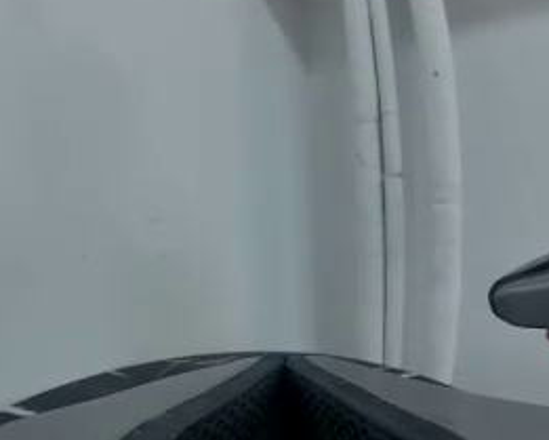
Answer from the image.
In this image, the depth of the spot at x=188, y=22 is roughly 26 inches.
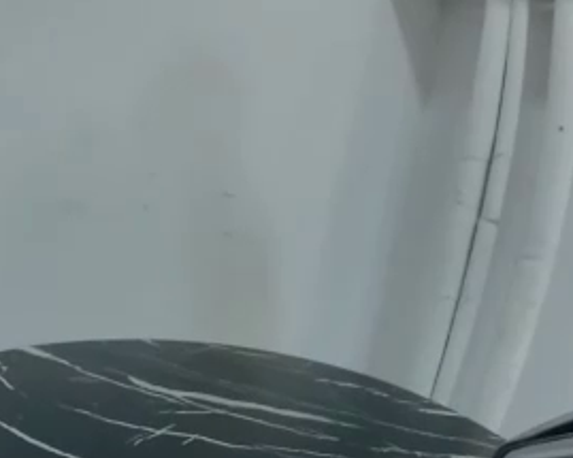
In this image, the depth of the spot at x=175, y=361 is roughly 18 inches.
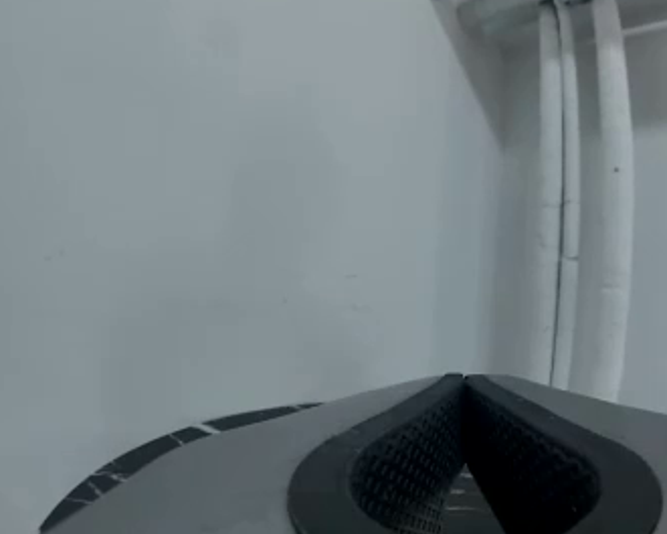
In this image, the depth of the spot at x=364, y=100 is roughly 27 inches.
